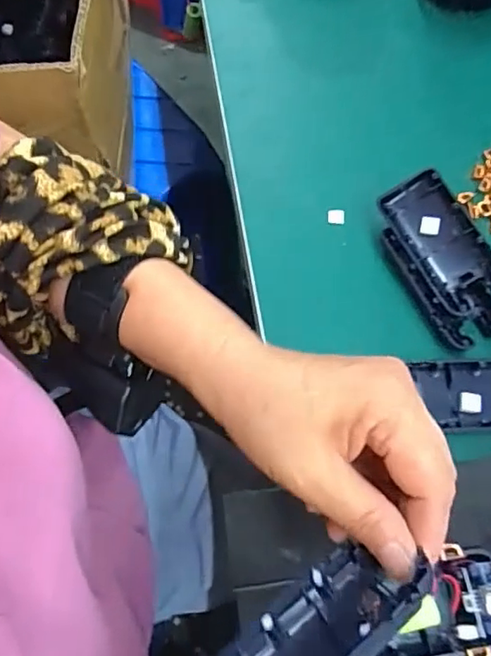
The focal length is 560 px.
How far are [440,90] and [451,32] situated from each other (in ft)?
0.218

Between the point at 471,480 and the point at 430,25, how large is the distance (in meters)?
0.370

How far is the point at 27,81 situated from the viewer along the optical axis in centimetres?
35.7

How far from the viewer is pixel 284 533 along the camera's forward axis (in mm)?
307

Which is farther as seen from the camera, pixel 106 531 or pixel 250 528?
pixel 106 531

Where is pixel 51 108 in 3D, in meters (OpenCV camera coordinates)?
(-0.137, -0.155, 0.381)

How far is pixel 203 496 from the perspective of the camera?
0.545 meters

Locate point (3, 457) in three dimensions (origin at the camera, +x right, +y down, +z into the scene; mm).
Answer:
(-92, 48, 211)

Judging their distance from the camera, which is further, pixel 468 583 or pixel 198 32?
pixel 198 32

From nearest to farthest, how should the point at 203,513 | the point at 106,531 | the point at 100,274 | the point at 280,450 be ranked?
the point at 280,450 → the point at 100,274 → the point at 106,531 → the point at 203,513

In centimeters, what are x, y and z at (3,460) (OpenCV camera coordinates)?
(-9.2, 4.9, 21.1)

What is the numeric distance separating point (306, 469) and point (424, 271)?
7.60 inches

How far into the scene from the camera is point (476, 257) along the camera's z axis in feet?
1.226

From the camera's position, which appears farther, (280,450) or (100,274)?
(100,274)

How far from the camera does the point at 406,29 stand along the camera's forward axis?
1.531 feet

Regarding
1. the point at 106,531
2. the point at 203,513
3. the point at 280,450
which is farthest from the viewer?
the point at 203,513

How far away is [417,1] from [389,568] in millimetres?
455

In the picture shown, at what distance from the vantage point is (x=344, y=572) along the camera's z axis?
247mm

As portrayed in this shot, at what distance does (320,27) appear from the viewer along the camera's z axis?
475mm

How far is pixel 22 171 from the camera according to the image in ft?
0.958

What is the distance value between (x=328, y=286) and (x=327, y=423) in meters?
0.215

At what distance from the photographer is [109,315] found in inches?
11.00

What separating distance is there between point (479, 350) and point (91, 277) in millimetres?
247
